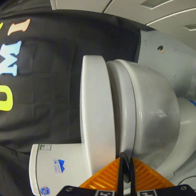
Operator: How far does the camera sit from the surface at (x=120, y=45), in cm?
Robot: roughly 100.3 cm
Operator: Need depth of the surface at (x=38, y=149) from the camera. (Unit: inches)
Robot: roughly 20.2 in
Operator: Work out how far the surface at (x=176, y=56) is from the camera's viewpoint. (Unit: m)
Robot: roughly 0.495 m
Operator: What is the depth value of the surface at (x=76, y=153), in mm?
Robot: roughly 506 mm
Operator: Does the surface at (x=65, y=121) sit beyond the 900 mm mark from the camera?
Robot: yes
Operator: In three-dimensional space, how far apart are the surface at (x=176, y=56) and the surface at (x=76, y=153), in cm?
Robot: roughly 74.0 cm
